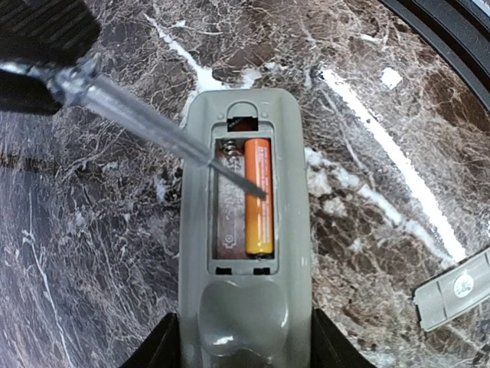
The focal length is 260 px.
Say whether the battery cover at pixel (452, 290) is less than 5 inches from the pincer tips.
yes
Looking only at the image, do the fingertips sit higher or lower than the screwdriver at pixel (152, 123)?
The fingertips are lower in the image.
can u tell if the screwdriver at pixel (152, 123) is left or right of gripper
Left.
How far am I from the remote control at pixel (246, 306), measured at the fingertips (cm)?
Close to 2 centimeters.
